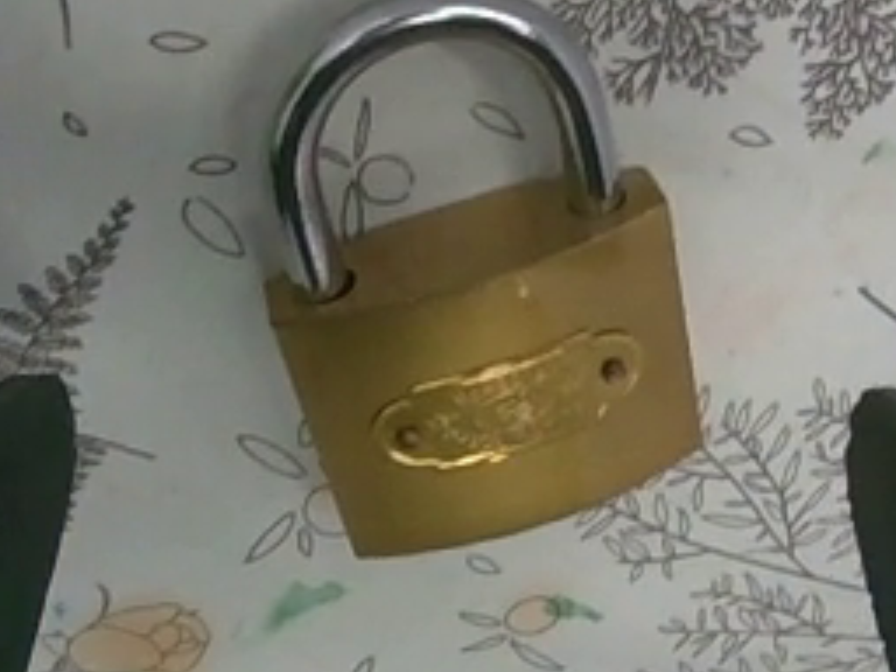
### Tell me if the brass padlock would slide into a 3 cm opening without touching the sides. (Y/N)
N.

### The brass padlock — depth (centimetres)? Just the number.
15.8

